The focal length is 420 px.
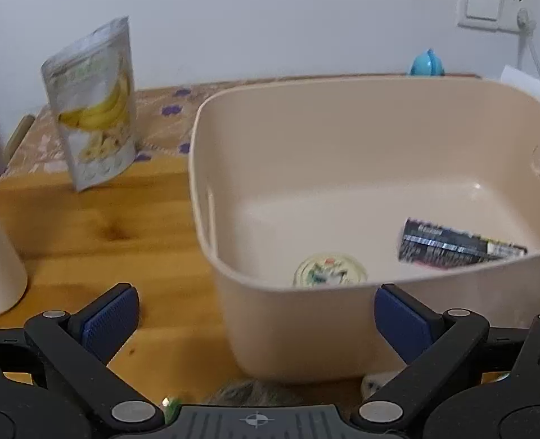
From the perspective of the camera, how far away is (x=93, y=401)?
0.064 m

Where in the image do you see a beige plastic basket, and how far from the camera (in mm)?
[456, 102], 346 mm

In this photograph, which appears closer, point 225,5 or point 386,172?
point 386,172

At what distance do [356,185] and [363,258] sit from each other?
0.081 meters

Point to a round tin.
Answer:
[329, 270]

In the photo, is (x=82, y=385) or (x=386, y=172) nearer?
(x=82, y=385)

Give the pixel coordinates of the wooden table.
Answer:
(102,231)

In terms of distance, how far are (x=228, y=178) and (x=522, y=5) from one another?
2.050ft

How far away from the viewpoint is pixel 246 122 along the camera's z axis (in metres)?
0.328

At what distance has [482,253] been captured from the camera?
11.79 inches

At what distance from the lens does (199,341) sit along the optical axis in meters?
0.282

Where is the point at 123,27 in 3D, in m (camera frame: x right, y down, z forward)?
(-0.150, -0.195, 0.379)

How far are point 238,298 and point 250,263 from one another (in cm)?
15.1

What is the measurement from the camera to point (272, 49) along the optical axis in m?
0.584

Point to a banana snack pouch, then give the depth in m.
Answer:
[96, 119], 0.381 m

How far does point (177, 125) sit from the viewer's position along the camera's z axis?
508 millimetres

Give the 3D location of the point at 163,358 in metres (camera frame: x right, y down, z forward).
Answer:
(-0.072, 0.096, 0.271)

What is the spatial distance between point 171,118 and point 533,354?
51.0cm

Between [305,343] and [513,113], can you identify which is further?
[513,113]

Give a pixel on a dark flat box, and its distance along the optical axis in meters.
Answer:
(456,248), 0.306 meters

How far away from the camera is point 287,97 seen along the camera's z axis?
32.3 centimetres

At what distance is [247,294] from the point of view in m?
0.176
